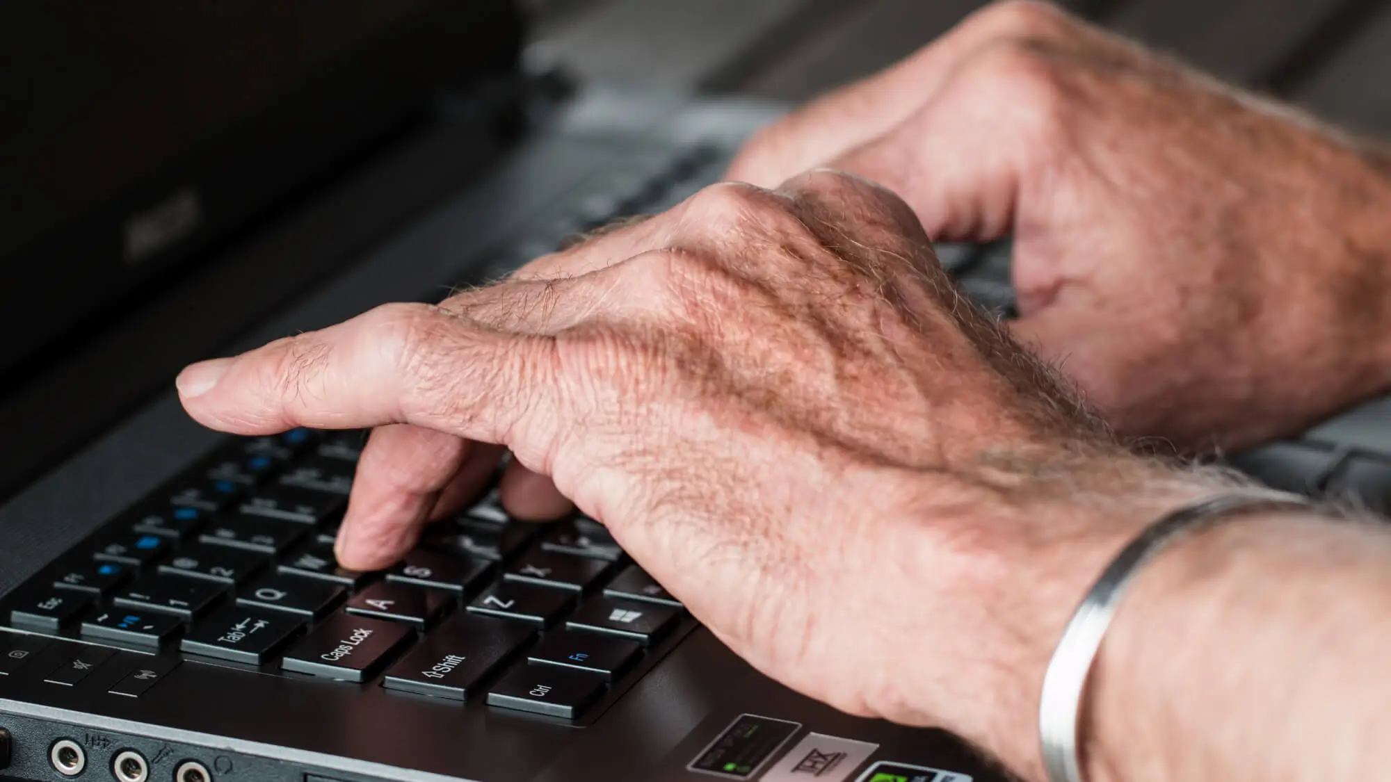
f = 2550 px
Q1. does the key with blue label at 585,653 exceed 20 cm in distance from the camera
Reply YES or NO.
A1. YES.

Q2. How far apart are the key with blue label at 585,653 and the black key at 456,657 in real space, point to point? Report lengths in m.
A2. 0.018 m.

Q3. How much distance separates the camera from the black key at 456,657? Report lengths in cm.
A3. 36.0 cm.

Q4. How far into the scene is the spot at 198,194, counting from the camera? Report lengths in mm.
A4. 479 mm.

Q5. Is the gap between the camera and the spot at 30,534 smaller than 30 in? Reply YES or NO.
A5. YES.

